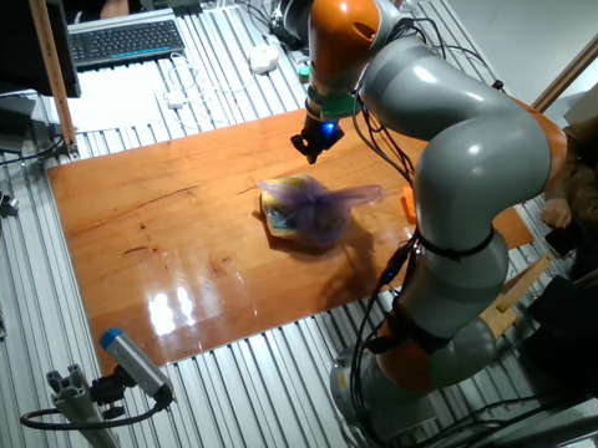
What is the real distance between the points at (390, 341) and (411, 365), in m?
0.05
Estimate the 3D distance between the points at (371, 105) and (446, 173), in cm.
22.7
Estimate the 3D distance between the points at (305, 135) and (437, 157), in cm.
51.3
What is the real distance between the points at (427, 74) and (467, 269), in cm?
29.9
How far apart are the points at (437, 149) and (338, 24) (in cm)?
33.4
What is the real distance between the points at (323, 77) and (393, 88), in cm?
24.0
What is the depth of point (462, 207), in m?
0.75
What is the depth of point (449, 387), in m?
0.96
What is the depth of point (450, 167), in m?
0.74
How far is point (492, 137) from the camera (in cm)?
74.4
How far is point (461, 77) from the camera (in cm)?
84.7
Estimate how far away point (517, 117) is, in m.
0.77
